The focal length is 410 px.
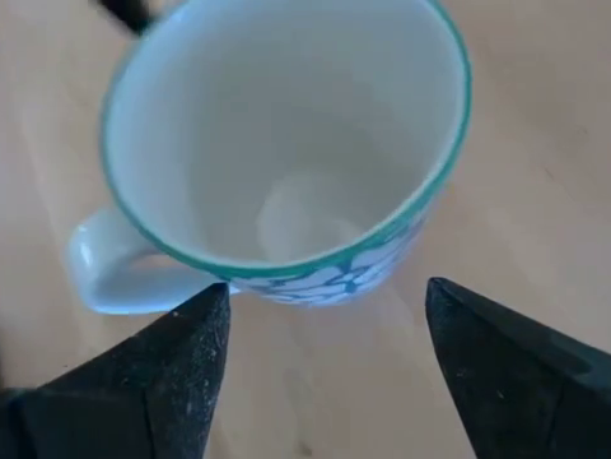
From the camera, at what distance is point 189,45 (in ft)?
0.365

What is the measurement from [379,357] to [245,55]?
0.126 meters

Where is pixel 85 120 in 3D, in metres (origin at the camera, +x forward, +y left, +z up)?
(0.245, 0.133, 0.066)

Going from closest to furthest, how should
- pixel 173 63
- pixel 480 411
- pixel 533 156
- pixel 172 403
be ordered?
pixel 172 403 < pixel 480 411 < pixel 173 63 < pixel 533 156

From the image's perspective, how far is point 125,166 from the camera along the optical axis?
0.317 feet

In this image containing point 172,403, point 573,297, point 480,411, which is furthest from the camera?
point 573,297

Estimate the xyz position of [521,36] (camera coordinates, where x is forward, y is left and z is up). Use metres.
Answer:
(0.208, -0.108, 0.096)

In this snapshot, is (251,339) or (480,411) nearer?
(480,411)

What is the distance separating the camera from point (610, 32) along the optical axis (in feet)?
0.657

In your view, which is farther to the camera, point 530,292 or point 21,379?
point 21,379

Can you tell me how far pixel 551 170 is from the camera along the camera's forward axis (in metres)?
0.184

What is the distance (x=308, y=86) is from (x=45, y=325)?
7.08 inches

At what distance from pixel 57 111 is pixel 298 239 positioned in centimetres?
19.2

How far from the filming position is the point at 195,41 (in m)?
0.112

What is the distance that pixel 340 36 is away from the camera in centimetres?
11.5

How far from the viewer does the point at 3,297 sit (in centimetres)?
21.5

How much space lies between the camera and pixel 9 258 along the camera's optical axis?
223 millimetres

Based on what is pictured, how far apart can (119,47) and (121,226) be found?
0.699 feet

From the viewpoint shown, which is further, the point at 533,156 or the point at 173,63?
the point at 533,156

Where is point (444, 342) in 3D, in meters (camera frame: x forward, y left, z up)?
(0.097, -0.032, -0.026)

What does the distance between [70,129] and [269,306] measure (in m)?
0.169

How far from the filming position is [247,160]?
0.146m

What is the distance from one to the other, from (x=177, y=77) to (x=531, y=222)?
0.499ft
